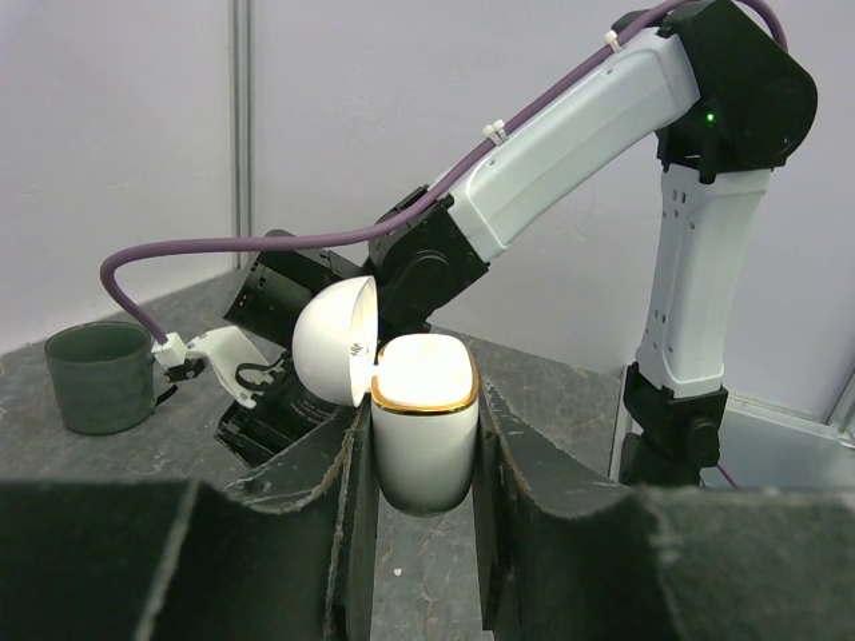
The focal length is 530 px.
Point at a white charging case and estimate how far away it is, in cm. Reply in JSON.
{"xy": [422, 383], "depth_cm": 10.7}
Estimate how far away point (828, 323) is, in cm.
69.5
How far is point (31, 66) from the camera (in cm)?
60.3
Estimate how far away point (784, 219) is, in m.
0.674
